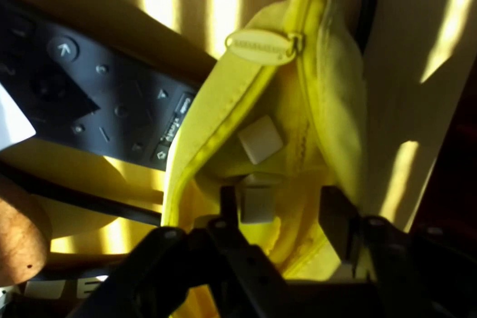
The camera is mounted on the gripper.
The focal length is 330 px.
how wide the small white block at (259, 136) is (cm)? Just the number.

1.8

